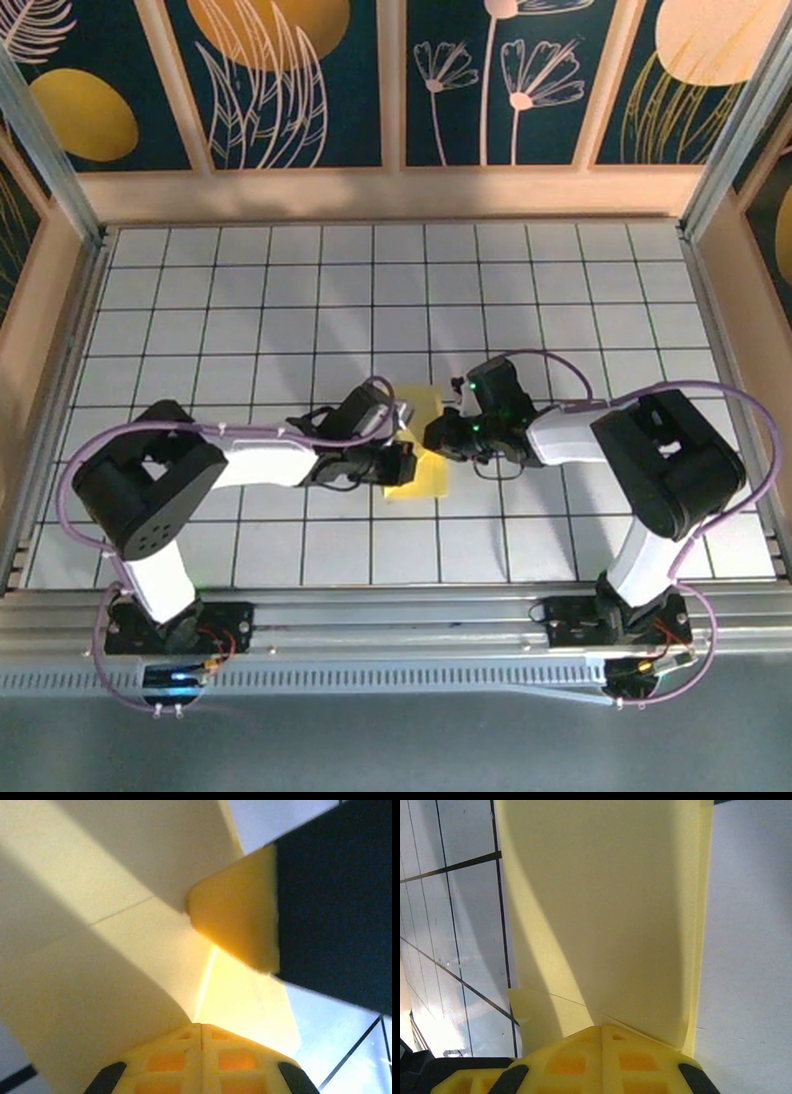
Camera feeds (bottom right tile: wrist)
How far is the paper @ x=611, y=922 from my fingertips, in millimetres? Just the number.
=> 45
